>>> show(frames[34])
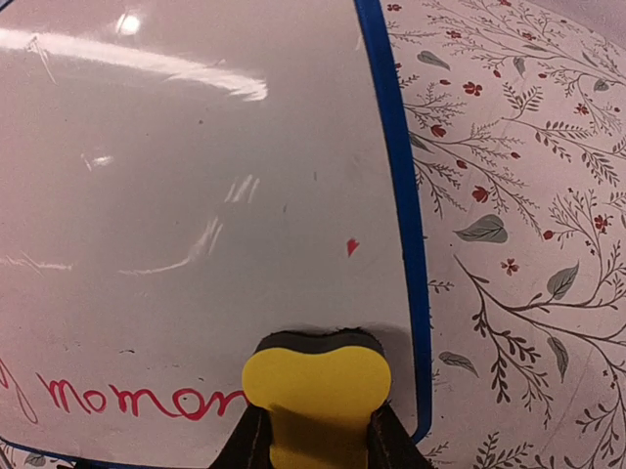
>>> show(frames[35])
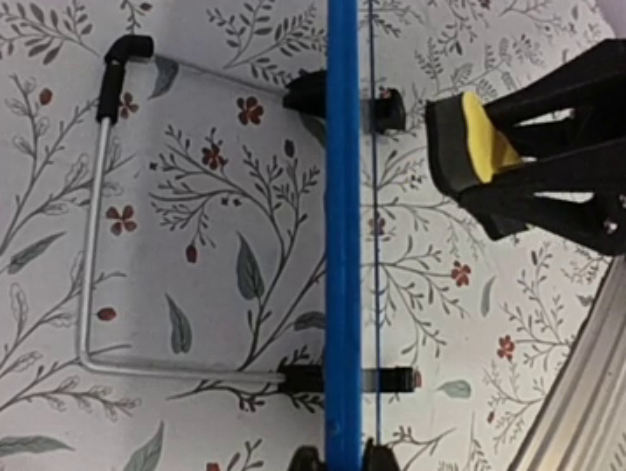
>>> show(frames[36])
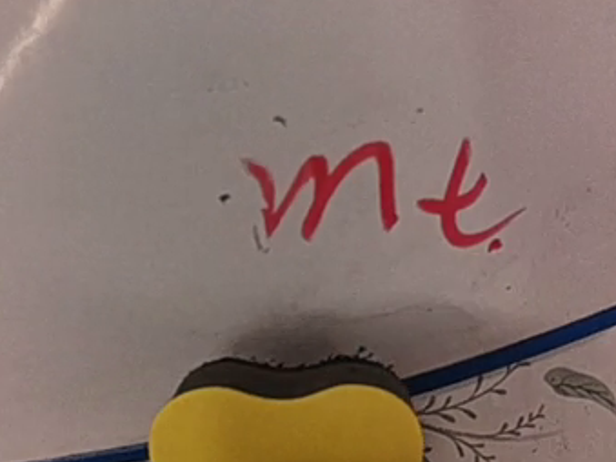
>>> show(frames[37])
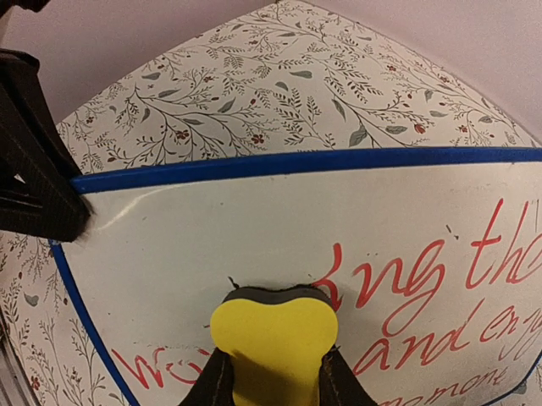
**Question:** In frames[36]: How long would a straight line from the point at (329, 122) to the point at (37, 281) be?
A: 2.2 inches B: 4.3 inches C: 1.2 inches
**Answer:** A

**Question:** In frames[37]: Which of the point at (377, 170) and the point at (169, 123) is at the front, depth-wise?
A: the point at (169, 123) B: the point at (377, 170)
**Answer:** B

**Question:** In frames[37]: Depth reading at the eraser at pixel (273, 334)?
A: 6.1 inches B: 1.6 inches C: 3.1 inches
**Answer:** C

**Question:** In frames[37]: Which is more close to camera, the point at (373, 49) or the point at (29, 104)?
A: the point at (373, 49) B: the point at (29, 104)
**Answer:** B

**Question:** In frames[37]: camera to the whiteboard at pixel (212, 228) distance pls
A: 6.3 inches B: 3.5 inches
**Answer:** B

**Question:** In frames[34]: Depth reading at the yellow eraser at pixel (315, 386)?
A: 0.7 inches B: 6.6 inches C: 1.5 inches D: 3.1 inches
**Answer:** D

